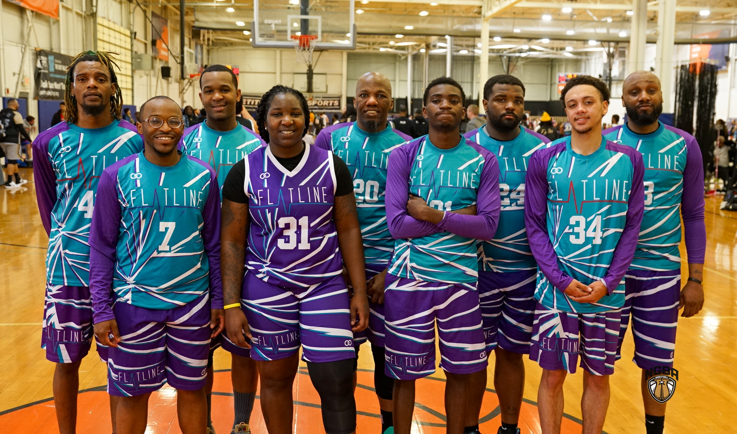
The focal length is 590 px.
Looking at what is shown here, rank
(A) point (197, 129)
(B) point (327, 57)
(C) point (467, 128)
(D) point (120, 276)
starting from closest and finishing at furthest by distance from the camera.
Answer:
(D) point (120, 276) < (A) point (197, 129) < (C) point (467, 128) < (B) point (327, 57)

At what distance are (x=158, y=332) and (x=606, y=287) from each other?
1821 millimetres

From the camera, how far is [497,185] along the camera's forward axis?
255 cm

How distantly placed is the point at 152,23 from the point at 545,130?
1544 centimetres

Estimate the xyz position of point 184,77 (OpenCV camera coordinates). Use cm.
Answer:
(-685, -519, 2206)

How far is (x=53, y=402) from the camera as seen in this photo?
3418 mm

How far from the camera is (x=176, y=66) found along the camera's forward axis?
23562 millimetres

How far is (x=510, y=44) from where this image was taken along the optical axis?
87.2ft

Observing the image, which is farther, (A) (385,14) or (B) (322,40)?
(A) (385,14)

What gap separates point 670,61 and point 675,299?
11204 millimetres

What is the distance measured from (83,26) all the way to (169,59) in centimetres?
709

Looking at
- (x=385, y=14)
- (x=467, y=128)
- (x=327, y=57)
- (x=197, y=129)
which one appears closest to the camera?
(x=197, y=129)

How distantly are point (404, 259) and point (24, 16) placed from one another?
14426 mm

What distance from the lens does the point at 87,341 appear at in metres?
2.61

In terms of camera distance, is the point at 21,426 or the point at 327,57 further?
the point at 327,57

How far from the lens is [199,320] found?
2.36 m

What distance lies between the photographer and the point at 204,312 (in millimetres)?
2375

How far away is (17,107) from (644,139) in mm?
12681

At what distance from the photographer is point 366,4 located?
18531mm

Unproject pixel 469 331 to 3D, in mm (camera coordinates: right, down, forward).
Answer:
(426, 482, 2506)

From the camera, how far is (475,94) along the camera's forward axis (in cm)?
2753

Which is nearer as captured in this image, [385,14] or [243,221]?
[243,221]

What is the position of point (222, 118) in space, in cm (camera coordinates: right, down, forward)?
(-70, -48, 286)
